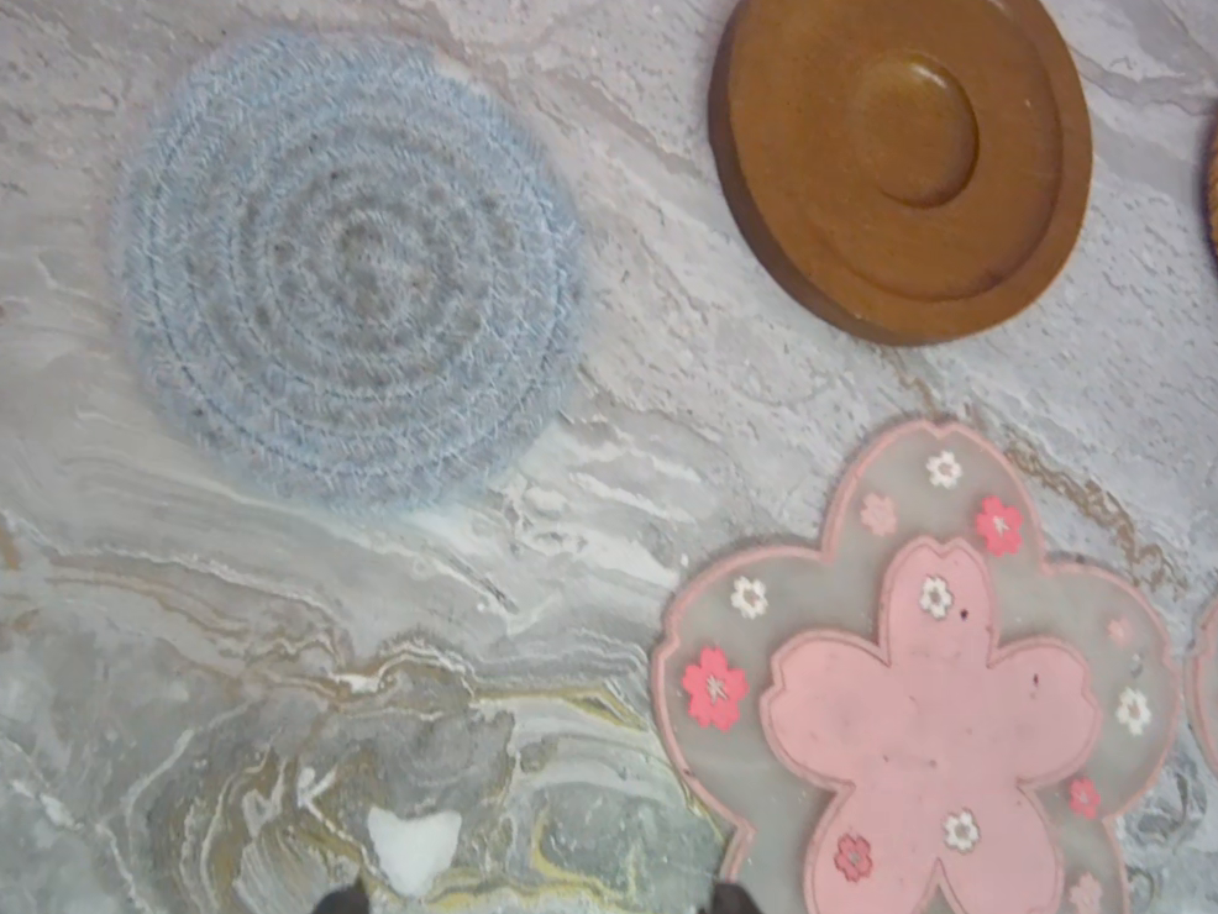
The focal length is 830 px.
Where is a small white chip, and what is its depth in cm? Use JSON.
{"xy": [413, 846], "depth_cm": 18.7}
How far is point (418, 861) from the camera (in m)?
0.19
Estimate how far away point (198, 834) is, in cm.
17.7
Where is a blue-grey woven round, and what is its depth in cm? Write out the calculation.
Position in the image: (351, 266)
Opposite edges: (348, 38), (348, 511)
Apparent size = 511 - 38 = 473 px
Physical size ≈ 10.5 cm
Depth = focal length · physical size / apparent size = 830 · 10.5 / 473 = 18.4 cm
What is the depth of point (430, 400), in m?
0.20
